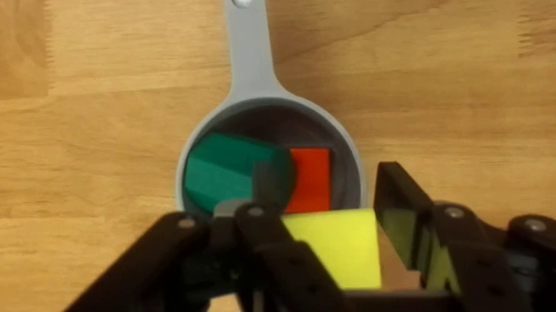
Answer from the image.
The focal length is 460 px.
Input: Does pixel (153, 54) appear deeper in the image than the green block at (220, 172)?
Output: yes
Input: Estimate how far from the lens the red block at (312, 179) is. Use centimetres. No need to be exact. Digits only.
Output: 22
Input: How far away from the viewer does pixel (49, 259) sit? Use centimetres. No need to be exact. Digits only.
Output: 28
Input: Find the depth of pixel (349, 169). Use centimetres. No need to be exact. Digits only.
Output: 22
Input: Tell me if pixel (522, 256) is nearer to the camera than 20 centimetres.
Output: yes
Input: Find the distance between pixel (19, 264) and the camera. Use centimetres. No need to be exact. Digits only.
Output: 29
